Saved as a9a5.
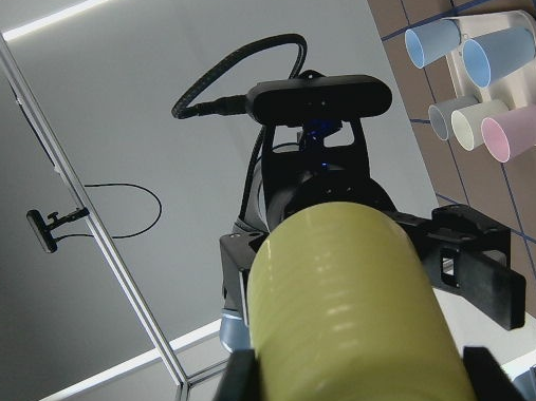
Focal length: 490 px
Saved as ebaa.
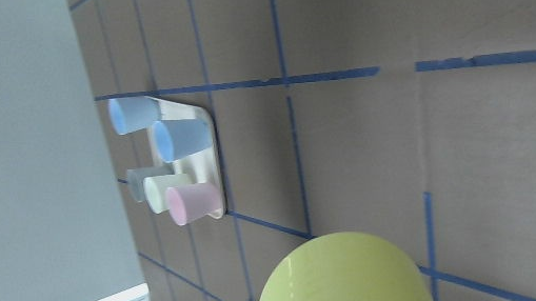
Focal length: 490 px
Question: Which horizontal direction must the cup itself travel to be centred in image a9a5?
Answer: left

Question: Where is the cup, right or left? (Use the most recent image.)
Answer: left

